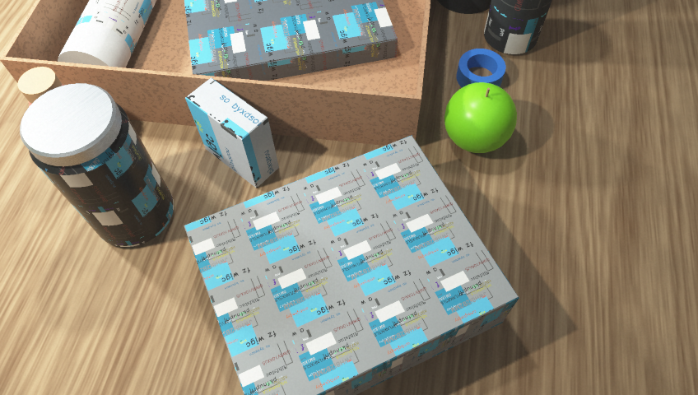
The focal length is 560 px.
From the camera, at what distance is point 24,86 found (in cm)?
45.6

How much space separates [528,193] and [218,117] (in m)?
0.295

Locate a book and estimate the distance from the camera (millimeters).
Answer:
(286,36), 603 millimeters

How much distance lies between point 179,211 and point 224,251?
0.369ft

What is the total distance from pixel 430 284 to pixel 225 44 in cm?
34.8

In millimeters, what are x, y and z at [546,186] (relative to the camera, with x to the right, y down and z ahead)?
(190, -11, 536)

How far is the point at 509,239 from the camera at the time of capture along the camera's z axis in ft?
1.665

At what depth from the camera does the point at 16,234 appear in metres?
0.519

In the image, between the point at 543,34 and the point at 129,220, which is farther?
the point at 543,34

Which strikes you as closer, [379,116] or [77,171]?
[77,171]

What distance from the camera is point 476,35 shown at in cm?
64.1

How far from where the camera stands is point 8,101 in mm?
602

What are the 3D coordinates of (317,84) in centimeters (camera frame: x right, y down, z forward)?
(-3.4, -12.2, 60.3)

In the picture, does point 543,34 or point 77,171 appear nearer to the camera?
point 77,171

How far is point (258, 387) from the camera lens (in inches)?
15.20

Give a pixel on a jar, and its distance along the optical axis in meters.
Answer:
(98, 163), 0.405 meters

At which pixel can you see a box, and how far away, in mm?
[347,276], 427 mm

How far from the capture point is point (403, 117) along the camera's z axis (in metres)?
0.521

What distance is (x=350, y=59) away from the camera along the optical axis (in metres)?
0.608

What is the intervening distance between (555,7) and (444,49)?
0.152m
